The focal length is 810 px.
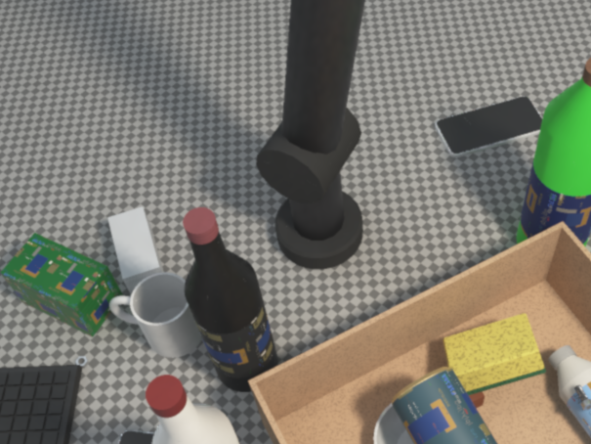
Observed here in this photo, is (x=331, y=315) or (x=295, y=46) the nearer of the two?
(x=295, y=46)

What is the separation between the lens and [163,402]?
64.6cm

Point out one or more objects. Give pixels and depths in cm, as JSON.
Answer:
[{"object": "sponge", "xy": [494, 354], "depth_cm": 88.2}, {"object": "phone", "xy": [489, 126], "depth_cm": 115.8}, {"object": "block", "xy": [135, 246], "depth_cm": 105.2}]

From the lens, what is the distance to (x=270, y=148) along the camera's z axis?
2.956ft

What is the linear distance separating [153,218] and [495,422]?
0.53 metres

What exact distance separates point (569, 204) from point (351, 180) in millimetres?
327

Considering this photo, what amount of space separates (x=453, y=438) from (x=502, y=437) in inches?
5.38

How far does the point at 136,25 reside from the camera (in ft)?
4.48

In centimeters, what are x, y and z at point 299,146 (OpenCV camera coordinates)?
(0.4, -8.3, 88.8)

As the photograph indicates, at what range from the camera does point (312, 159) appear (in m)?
0.89

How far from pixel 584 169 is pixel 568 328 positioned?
0.22m

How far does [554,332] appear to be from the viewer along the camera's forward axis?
0.97m

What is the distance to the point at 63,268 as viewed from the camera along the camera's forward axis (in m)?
1.01

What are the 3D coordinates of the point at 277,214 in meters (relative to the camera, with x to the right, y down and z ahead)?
(-0.023, -0.010, 1.073)

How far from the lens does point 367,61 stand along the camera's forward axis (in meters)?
1.27

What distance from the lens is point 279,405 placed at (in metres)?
0.91

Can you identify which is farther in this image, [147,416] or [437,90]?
[437,90]
